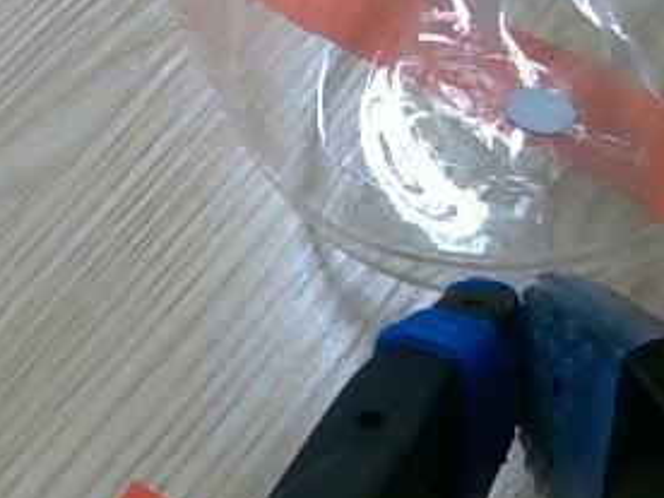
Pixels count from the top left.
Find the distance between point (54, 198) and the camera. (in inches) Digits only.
7.3

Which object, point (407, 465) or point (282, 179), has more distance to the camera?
point (282, 179)

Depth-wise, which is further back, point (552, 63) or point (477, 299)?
point (552, 63)

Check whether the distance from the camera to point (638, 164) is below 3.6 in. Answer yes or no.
no

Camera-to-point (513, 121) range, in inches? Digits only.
6.3

